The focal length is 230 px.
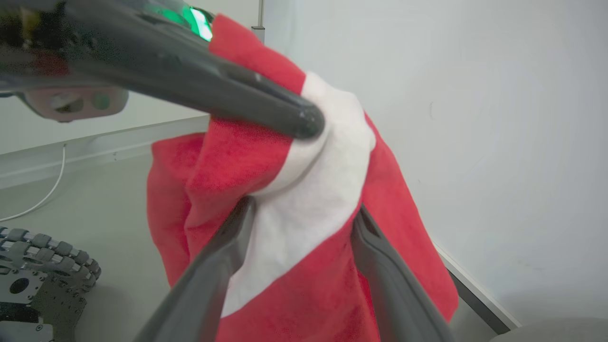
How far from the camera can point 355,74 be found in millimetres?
721

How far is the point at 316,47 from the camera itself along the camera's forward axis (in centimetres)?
83.9

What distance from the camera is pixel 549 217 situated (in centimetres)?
40.9

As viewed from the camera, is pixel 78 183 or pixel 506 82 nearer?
pixel 506 82

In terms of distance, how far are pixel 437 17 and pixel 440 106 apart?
0.19 m

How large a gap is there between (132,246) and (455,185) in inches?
28.11

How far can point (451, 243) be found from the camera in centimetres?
59.9

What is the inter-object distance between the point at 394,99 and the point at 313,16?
46.2 cm

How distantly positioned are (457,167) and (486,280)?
0.948 feet

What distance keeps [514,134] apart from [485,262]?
1.003 feet

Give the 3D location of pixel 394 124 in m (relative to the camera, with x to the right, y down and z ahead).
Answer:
(0.262, -0.183, 0.649)

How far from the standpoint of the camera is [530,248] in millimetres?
448

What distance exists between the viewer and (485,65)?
434 mm

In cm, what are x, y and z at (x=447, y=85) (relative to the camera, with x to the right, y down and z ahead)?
(32.6, -23.2, 50.4)

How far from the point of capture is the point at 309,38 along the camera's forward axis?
0.85 m

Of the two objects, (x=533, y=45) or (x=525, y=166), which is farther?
(x=525, y=166)

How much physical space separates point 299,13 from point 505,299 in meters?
1.11

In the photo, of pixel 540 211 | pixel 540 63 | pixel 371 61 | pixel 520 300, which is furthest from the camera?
pixel 371 61

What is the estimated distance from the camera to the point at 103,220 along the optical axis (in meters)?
0.46

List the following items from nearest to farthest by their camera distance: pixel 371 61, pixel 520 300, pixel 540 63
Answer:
pixel 540 63, pixel 520 300, pixel 371 61

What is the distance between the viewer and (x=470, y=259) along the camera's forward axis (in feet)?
1.86

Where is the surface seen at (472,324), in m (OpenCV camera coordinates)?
(0.443, 0.351, 0.568)

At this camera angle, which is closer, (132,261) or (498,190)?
(132,261)
